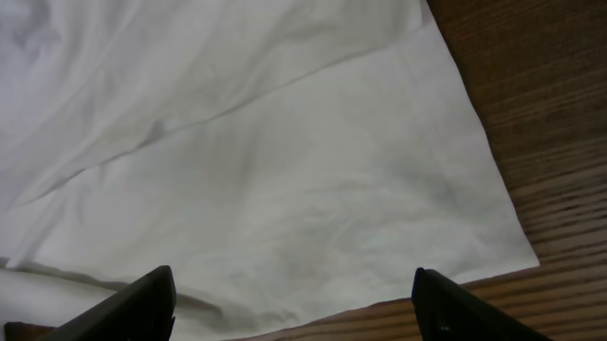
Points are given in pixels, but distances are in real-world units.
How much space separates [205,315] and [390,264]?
143 mm

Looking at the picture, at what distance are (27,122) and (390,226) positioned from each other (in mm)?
275

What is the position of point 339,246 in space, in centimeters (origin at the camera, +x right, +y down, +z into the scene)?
(2.4, 4.7, 18.9)

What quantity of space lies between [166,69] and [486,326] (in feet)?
0.666

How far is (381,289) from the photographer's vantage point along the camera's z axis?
188 millimetres

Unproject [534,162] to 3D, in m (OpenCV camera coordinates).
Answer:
(0.117, -0.004, 0.152)

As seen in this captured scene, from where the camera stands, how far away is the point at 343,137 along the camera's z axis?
0.173 metres

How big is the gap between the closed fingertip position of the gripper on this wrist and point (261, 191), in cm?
10.5

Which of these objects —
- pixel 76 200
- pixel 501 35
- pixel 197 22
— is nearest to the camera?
pixel 501 35

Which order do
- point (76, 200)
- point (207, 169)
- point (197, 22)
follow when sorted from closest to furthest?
point (197, 22), point (207, 169), point (76, 200)

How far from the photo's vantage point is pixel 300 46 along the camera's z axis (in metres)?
0.169

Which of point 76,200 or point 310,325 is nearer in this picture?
point 310,325

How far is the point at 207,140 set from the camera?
0.197m

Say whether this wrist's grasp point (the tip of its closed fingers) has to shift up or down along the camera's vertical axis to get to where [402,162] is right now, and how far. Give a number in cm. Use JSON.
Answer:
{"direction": "up", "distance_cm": 3.9}

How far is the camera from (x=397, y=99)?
161mm

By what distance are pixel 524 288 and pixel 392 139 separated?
11.0cm

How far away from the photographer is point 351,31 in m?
0.160

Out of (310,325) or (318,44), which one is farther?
(310,325)

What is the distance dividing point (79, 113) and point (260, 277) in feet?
0.571

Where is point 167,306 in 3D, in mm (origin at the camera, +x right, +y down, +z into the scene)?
(-39, 40, 89)

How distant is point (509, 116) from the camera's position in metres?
0.150

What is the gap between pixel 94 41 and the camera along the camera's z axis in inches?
7.95

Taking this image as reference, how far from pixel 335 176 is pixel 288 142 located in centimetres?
3.4

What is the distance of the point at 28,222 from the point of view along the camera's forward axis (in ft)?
0.847

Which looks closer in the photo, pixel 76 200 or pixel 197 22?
pixel 197 22

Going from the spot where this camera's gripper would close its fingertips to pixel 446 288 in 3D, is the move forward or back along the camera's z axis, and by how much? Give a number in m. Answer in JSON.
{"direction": "back", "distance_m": 0.018}

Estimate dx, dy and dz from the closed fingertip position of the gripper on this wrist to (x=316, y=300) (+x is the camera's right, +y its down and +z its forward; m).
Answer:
(0.011, 0.052, 0.107)
